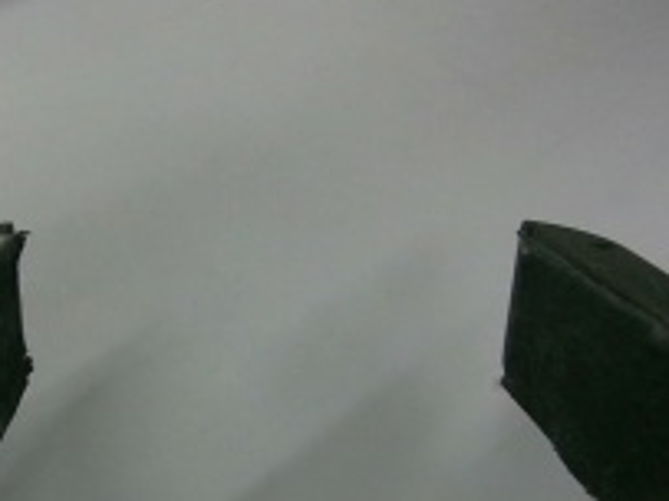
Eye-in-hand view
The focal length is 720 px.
Say the depth of the spot at (644, 403). [inches]
Answer: 3.0 inches
What's the range from the camera to the spot at (103, 14) (inches)?
Answer: 6.3 inches
How far from the camera would you say the spot at (555, 103) is (inches)?
Answer: 6.7 inches
So how far away from us is the spot at (545, 347) in this picture (inches)?
Answer: 3.6 inches
If I'm looking through this camera, how far away is the spot at (601, 146) (inches)?
Answer: 6.5 inches
Of the two, the spot at (492, 262) and the spot at (621, 90), which one is farther back?
Answer: The spot at (621, 90)
How far is the spot at (545, 347) to the spot at (601, 146) (inches)?
Answer: 3.5 inches
